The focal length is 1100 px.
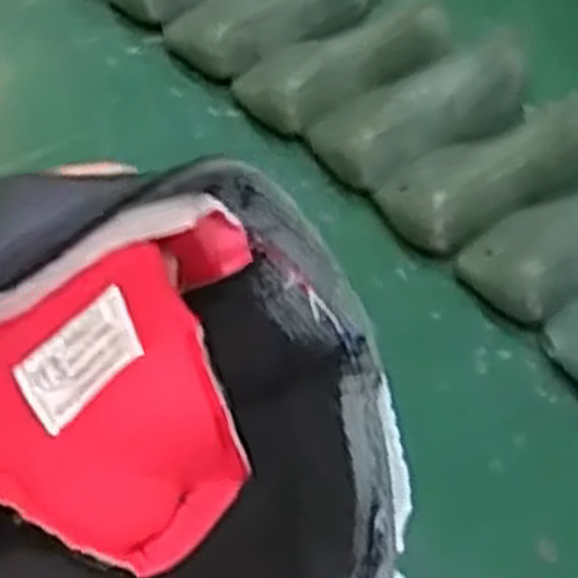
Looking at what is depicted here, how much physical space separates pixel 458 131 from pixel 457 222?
0.304 feet

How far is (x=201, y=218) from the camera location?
0.30 metres

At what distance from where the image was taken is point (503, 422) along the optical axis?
2.309 ft

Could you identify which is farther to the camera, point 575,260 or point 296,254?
point 575,260

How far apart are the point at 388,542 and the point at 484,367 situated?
1.392ft

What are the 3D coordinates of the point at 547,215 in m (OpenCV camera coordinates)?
(0.186, -0.053, 0.800)

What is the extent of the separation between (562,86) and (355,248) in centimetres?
32.5

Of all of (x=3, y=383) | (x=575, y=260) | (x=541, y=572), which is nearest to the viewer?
(x=3, y=383)

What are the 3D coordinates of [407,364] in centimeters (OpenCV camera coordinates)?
(7.8, 5.0, 72.5)

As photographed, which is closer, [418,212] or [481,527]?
[481,527]

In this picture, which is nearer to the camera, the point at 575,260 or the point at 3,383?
the point at 3,383

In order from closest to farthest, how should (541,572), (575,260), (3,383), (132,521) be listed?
(3,383) < (132,521) < (541,572) < (575,260)

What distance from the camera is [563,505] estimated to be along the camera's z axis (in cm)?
66.1

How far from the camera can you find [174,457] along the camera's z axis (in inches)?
12.33

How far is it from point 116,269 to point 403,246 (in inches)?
21.78

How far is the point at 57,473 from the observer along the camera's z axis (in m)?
0.29

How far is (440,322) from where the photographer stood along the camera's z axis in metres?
0.77

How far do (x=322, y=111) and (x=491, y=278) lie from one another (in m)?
0.22

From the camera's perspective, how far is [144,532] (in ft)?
1.00

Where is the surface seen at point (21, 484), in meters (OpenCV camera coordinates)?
(-0.068, 0.050, 0.280)

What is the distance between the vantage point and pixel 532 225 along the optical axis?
79.9 cm

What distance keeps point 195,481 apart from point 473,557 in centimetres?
34.5

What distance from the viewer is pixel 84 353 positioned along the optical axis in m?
0.29
